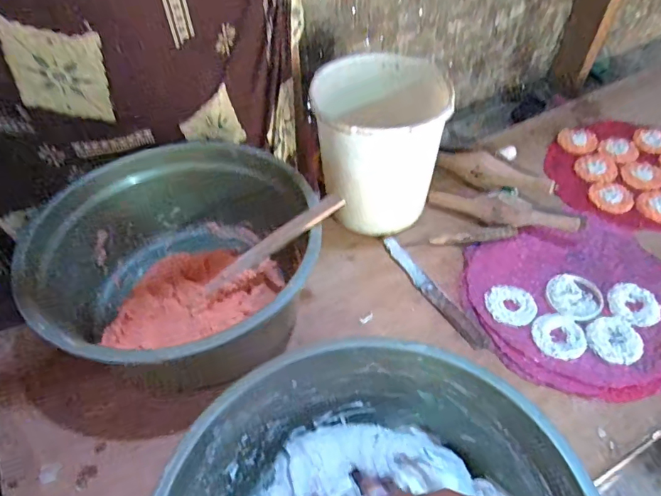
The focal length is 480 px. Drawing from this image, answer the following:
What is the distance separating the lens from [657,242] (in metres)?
0.854

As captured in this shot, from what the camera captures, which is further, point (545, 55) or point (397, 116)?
point (545, 55)

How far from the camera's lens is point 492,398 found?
530 millimetres

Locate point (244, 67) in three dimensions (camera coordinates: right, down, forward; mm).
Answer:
(-135, -287, 780)

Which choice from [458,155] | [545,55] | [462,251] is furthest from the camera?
[545,55]

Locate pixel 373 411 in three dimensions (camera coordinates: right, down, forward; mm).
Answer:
(58, 218, 636)

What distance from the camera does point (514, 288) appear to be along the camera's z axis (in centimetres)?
80.3

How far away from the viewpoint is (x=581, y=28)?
126.0 cm

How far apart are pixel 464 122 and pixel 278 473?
3.196 ft

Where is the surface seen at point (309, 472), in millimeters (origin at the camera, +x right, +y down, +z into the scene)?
(-23, 251, 533)

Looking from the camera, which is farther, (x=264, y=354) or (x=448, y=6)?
(x=448, y=6)

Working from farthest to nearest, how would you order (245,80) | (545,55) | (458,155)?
(545,55), (458,155), (245,80)

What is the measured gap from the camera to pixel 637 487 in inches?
55.61

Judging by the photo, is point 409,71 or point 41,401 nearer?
point 41,401

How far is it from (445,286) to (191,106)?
0.516 metres

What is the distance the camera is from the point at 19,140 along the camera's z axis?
0.685 metres

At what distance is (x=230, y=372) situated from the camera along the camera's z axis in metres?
0.723

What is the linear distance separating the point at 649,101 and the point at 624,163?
0.231 metres

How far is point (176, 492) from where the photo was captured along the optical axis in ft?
1.507

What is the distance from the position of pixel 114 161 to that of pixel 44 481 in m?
0.472

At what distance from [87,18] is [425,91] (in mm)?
544

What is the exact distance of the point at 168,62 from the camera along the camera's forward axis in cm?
72.8

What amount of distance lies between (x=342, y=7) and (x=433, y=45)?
0.273 metres
